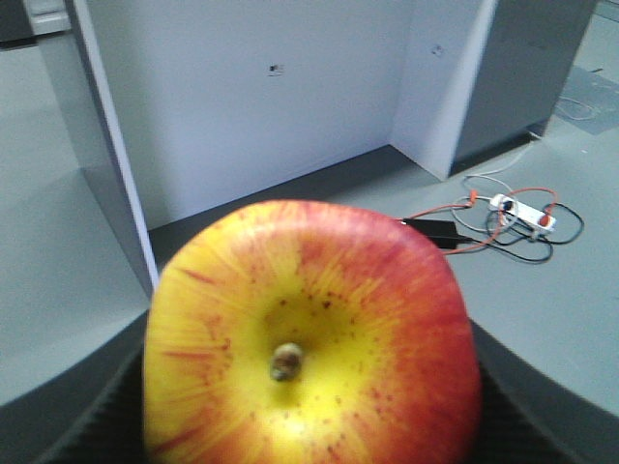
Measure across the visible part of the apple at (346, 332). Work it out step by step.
Physical size ≈ 5.9 cm
Endpoints: (147, 332), (471, 332)
Size in the image = 471 − 147 = 324 px
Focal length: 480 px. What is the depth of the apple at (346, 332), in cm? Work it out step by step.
Depth = focal length × physical size / size in the image = 480 × 5.9 / 324 = 8.7 cm
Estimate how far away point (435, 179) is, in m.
1.904
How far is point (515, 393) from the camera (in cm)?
8.0
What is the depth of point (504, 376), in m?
0.085
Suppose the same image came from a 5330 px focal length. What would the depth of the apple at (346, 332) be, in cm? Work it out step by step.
Depth = focal length × physical size / size in the image = 5330 × 5.9 / 324 = 97.1 cm
